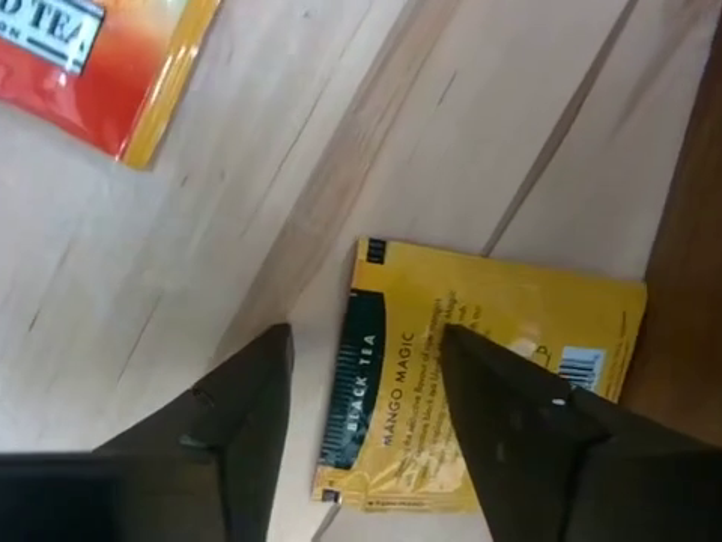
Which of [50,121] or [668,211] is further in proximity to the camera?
[668,211]

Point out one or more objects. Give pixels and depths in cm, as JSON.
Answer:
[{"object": "pale plank counter", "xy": [48, 271], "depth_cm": 9.4}, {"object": "red-orange sachet", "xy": [48, 60], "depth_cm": 8.2}]

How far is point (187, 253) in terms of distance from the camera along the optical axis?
0.327ft

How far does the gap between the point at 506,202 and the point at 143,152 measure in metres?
0.08

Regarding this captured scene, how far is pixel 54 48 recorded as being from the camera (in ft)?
0.27

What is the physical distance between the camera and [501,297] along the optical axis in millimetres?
117

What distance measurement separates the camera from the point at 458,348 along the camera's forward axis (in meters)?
0.10

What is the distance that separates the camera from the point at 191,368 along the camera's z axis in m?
0.10

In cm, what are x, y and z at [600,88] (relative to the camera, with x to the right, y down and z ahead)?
(5.5, -4.2, 11.5)

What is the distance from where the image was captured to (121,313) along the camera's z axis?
0.325ft

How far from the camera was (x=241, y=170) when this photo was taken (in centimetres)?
9.9

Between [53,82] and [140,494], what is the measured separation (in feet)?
0.26

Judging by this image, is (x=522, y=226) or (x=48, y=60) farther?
(x=522, y=226)

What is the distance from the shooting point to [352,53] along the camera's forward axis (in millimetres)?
99

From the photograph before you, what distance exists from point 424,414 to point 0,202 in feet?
0.33

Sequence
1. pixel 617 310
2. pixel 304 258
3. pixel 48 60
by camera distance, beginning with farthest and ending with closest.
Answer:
pixel 617 310 > pixel 304 258 > pixel 48 60

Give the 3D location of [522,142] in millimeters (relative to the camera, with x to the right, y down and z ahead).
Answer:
(36, -29, 113)
